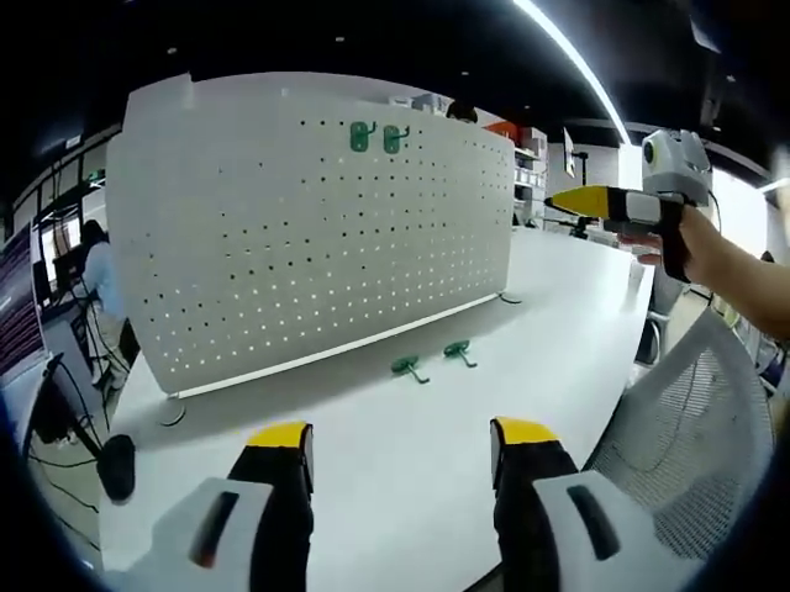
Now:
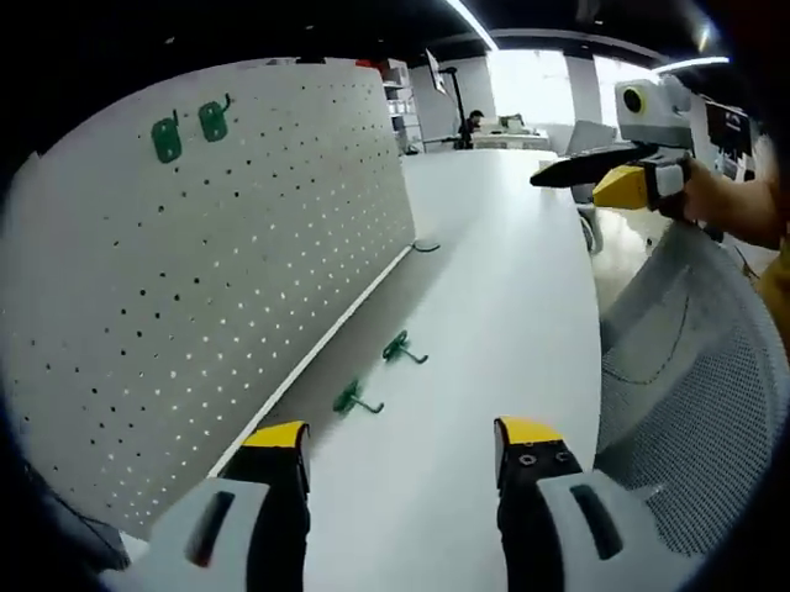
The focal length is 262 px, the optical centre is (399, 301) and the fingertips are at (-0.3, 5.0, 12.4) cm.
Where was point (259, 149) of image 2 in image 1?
[415, 172]
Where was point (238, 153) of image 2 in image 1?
[401, 168]
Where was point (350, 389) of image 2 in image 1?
[410, 361]
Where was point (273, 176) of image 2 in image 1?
[418, 195]
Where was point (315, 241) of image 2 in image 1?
[430, 253]
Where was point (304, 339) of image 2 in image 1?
[392, 318]
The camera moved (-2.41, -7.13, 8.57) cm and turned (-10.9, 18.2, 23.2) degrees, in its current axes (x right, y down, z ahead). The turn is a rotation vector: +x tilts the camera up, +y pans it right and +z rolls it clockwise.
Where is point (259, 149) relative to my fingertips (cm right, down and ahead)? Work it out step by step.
Same point in image 1: (415, 172)
Lens distortion: too large to triangulate
Depth by eye ≈ 21.1 cm
Right of the camera ≈ -14.6 cm
Down from the camera ≈ -15.9 cm
Offset = (right, down, depth) - fingertips = (-14.6, -15.9, 21.1) - (-0.3, 5.0, 12.4) = (-14.3, -20.9, 8.7) cm
Between the fingers? no
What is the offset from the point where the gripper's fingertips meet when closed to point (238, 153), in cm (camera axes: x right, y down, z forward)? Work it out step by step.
Same point in image 1: (401, 168)
Lens distortion: too large to triangulate
Depth by eye ≈ 19.2 cm
Right of the camera ≈ -15.9 cm
Down from the camera ≈ -14.7 cm
Offset = (right, down, depth) - fingertips = (-15.9, -14.7, 19.2) - (-0.3, 5.0, 12.4) = (-15.6, -19.7, 6.8) cm
Between the fingers? no
